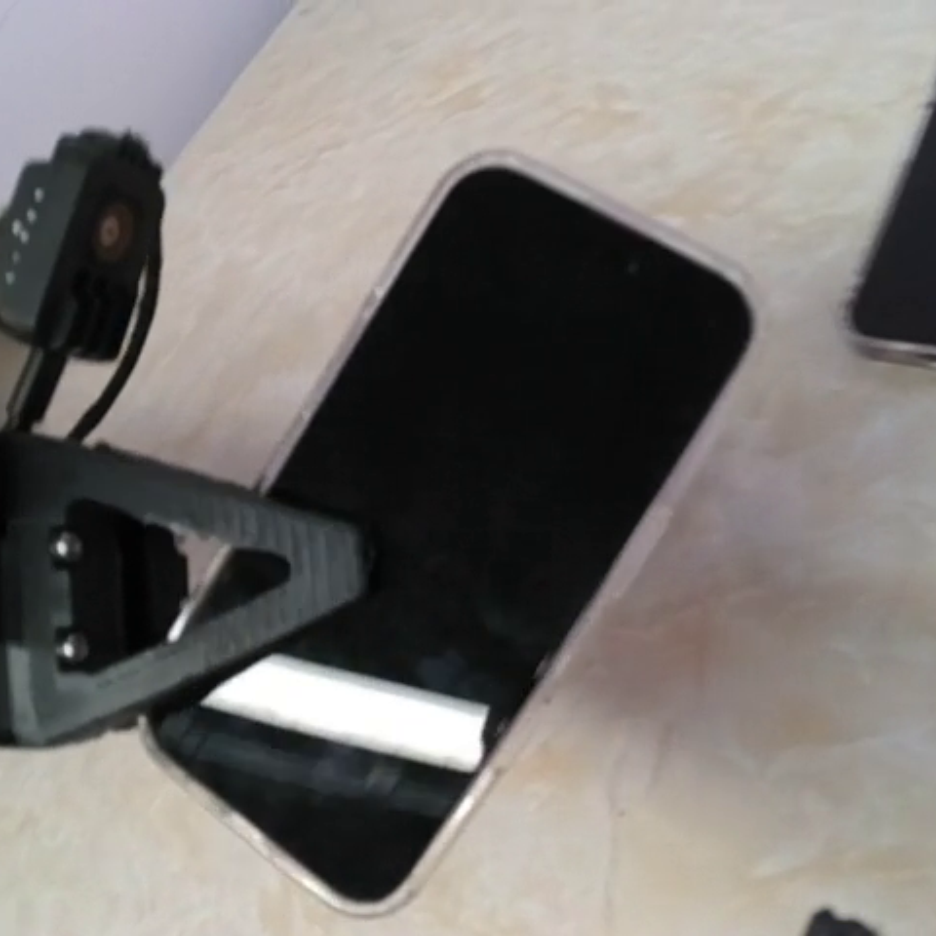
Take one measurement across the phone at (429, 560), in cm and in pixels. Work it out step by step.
True size ≈ 15.0 cm
Edge pixels: (258, 848), (635, 214)
Size in the image = sqrt((635 - 258)^2 + (848 - 214)^2) = 738 px
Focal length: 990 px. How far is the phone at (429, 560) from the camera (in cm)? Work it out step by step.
Depth = focal length * true size / size in the image = 990 * 15.0 / 738 = 20.1 cm
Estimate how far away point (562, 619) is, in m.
0.186
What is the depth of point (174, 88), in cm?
82.9
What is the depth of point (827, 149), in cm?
36.0
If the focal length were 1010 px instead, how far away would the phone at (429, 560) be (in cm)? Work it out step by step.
Depth = focal length * true size / size in the image = 1010 * 15.0 / 738 = 20.5 cm
